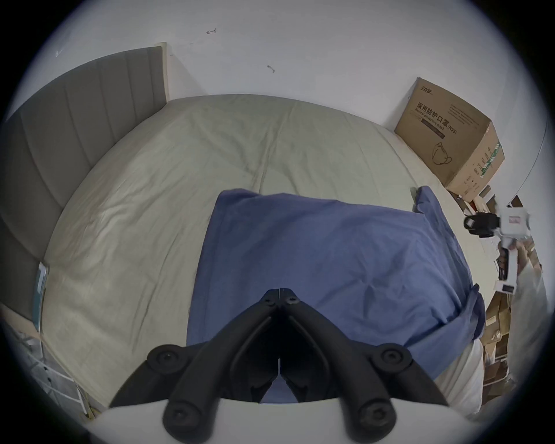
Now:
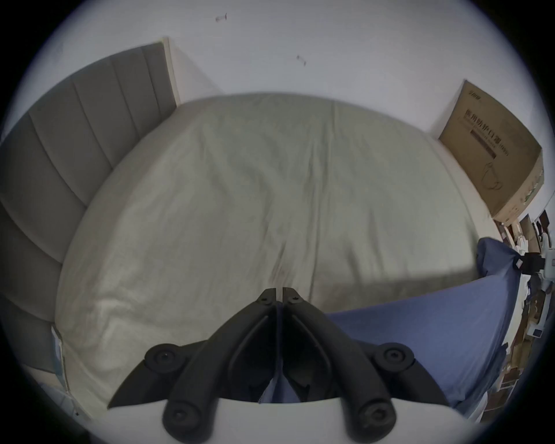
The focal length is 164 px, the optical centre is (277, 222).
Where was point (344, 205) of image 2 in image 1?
[285, 151]
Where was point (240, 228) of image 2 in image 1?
[218, 159]
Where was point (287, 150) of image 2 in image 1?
[251, 126]
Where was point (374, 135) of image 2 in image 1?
[322, 121]
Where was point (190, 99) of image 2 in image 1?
[178, 97]
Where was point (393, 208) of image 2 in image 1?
[324, 156]
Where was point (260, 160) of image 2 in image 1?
[232, 131]
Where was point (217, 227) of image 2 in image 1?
[204, 159]
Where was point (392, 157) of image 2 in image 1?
[332, 133]
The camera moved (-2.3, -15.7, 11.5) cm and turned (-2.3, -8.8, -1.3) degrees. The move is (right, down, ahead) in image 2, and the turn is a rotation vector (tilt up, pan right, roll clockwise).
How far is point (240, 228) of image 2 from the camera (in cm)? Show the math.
Same point in image 1: (218, 159)
Lens distortion: too large to triangulate
Estimated depth ≈ 21.3 cm
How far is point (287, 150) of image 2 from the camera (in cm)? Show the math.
Same point in image 1: (251, 126)
Lens distortion: too large to triangulate
Estimated depth ≈ 31.0 cm
